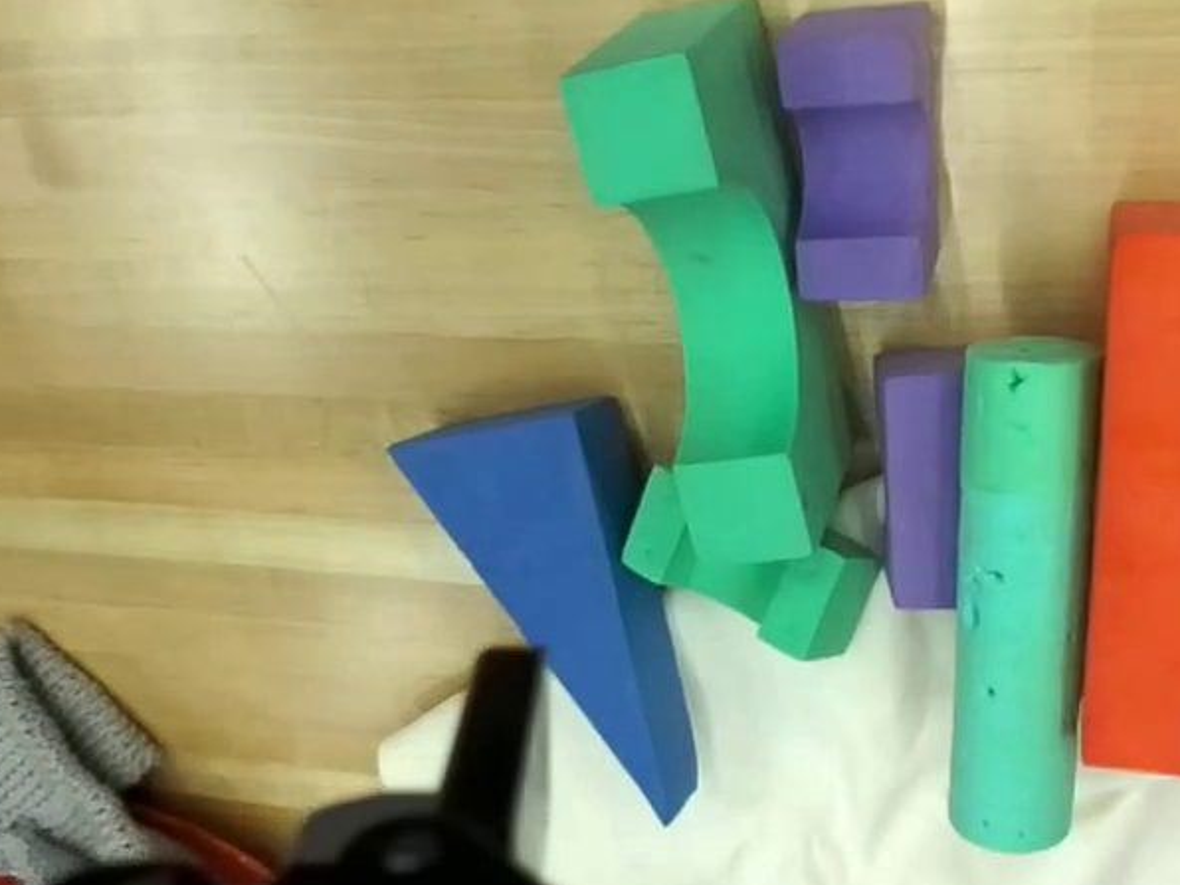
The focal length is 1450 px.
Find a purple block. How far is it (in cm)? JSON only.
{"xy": [915, 375], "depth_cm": 43.4}
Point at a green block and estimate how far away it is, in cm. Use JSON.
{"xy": [670, 98], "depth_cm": 36.9}
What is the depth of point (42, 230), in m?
0.535
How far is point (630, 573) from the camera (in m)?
0.500
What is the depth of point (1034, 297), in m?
0.451
